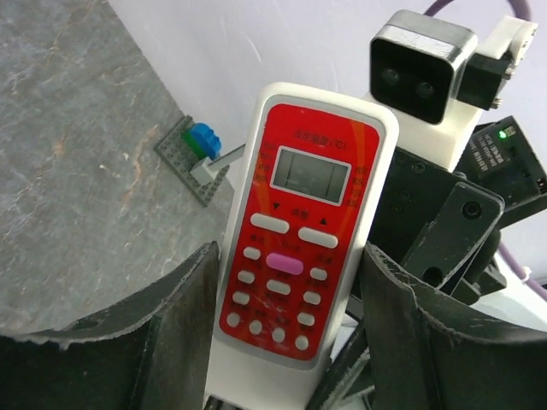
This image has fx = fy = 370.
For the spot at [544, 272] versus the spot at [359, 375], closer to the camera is the spot at [359, 375].
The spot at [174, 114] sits 66.8 cm from the camera.
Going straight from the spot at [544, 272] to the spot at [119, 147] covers 79.8 cm.
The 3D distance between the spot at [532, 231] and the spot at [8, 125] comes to 82.2 cm.
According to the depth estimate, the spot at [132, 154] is 54.9 cm from the camera.
